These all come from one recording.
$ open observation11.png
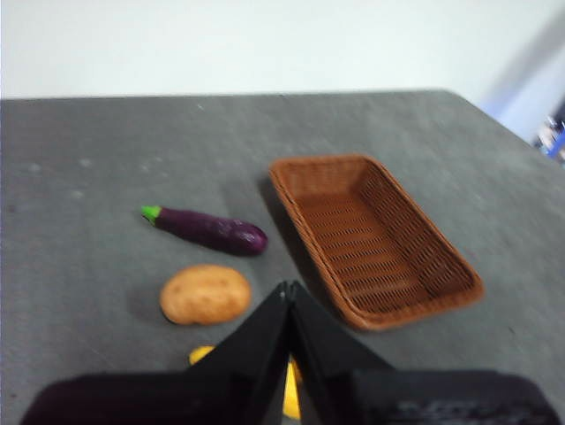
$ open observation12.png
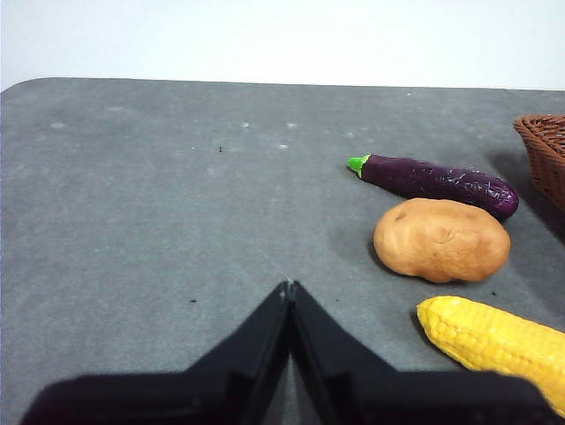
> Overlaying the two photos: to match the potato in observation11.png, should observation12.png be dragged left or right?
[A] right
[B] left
B
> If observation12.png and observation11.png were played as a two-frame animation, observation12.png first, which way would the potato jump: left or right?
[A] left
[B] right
A
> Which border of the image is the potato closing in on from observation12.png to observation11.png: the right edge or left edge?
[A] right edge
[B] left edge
B
